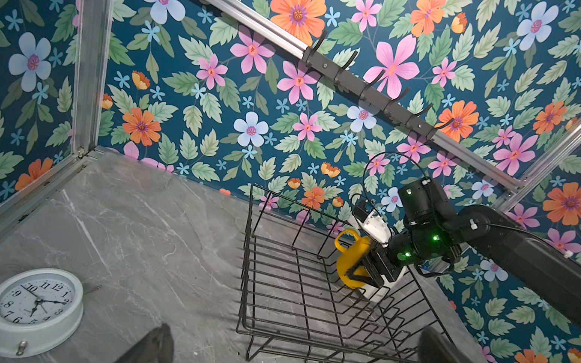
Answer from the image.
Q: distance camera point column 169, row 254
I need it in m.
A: around 0.48 meters
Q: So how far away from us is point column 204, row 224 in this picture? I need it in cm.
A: around 58 centimeters
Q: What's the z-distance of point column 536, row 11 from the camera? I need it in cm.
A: around 58 centimeters
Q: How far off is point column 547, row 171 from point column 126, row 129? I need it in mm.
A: around 1204 millimeters
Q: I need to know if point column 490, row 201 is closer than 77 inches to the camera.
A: yep
